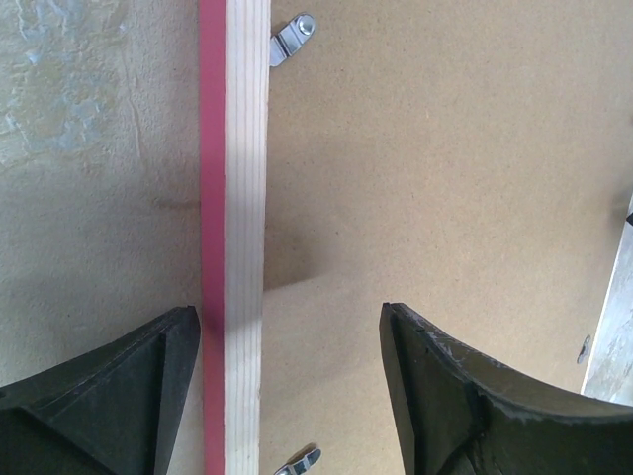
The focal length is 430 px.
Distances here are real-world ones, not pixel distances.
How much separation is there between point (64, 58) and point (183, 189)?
4.8cm

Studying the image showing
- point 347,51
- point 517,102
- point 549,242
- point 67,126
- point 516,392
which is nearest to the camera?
point 516,392

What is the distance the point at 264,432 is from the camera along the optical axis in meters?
0.170

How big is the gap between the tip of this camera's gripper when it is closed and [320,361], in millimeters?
44

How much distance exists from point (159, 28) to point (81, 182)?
5.0 centimetres

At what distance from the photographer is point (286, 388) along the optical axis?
172 mm

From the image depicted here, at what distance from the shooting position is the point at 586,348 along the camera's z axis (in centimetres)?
37.1

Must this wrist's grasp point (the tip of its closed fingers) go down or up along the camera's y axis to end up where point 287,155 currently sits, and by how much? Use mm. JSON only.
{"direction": "up", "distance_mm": 55}

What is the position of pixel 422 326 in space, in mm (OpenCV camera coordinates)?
(30, 25, 118)

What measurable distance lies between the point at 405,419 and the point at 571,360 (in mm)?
302

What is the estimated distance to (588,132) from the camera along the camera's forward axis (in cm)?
27.7

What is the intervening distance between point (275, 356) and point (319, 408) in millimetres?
40

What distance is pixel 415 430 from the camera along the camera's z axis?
115mm

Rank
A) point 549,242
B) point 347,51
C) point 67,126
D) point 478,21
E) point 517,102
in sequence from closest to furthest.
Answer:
point 67,126, point 347,51, point 478,21, point 517,102, point 549,242

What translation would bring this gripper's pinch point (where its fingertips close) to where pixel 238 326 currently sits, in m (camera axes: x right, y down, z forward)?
(-0.018, 0.005, 0.002)

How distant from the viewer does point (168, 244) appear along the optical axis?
14.0 centimetres

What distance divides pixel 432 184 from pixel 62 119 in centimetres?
14.8

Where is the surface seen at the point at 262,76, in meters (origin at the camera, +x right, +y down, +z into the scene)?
(-0.017, -0.050, 0.132)

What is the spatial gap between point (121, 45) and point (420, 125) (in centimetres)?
11.8

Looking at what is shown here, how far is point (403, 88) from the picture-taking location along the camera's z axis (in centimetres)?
17.1

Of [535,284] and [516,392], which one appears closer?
[516,392]

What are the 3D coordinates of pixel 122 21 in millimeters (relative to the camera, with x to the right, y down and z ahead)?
(-54, -60, 118)

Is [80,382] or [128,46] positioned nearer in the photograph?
[80,382]

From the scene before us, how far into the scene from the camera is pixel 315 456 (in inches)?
7.57

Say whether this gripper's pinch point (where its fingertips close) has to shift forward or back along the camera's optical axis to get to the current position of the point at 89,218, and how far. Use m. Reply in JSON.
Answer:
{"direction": "back", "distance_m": 0.023}

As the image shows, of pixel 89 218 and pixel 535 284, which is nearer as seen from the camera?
pixel 89 218

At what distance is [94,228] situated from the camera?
0.413 ft
